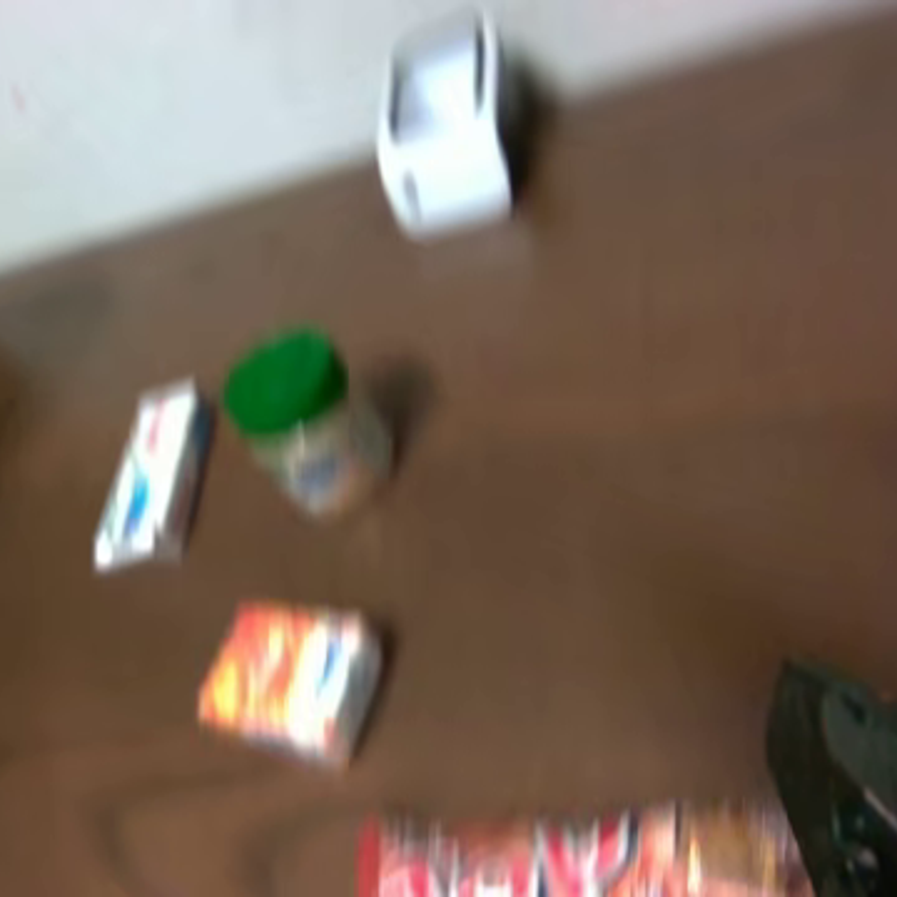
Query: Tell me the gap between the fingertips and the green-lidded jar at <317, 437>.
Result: 31.1 centimetres
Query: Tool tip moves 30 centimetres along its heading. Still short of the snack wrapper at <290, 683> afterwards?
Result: No
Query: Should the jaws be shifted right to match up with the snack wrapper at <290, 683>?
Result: No
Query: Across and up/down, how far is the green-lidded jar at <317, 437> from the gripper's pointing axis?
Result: Left by 1.4 centimetres, down by 9.2 centimetres
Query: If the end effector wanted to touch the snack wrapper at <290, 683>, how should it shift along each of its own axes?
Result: Left by 2.4 centimetres, down by 17.4 centimetres, forward by 21.0 centimetres
